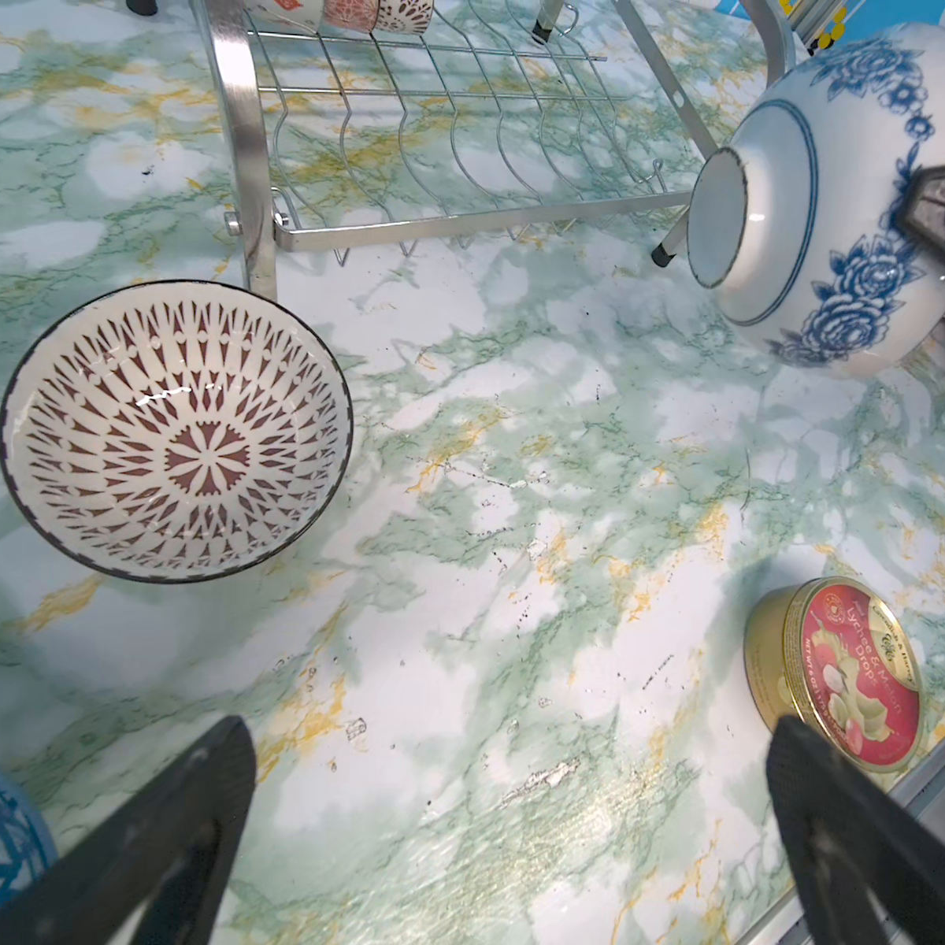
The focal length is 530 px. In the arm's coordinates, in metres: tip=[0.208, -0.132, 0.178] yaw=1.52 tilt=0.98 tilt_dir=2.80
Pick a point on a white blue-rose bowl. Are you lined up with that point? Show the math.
White blue-rose bowl: pixel (848, 196)
Going straight down, the gripper lands at: (355, 728)
Error right in the image ≈ 0.106 m
Error up in the image ≈ 0.142 m
Image right, in the arm's axes = (cos(yaw), sin(yaw)) = (cos(1.52), sin(1.52)) = (0.051, 0.999)
Image up, in the arm's axes = (-sin(yaw), cos(yaw)) = (-0.999, 0.051)
Move = error right · image right + error up · image up = 0.106 · (0.051, 0.999) + 0.142 · (-0.999, 0.051) = (-0.136, 0.113) m
Target = tip + move = (0.208, -0.132) + (-0.136, 0.113) = (0.072, -0.019) m
Distance to move = √((-0.136)² + 0.113²) = 0.177 m
Lined up (within 0.02 m)? 0.177 ≥ 0.02, so no
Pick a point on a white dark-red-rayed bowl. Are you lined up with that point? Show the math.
White dark-red-rayed bowl: pixel (174, 430)
Going straight down, the gripper lands at: (355, 728)
Error right in the image ≈ -0.095 m
Error up in the image ≈ 0.113 m
Image right, in the arm's axes = (cos(yaw), sin(yaw)) = (cos(1.52), sin(1.52)) = (0.051, 0.999)
Image up, in the arm's axes = (-sin(yaw), cos(yaw)) = (-0.999, 0.051)
Move = error right · image right + error up · image up = -0.095 · (0.051, 0.999) + 0.113 · (-0.999, 0.051) = (-0.118, -0.089) m
Target = tip + move = (0.208, -0.132) + (-0.118, -0.089) = (0.090, -0.221) m
Distance to move = √((-0.118)² + (-0.089)²) = 0.148 m
Lined up (within 0.02 m)? 0.148 ≥ 0.02, so no
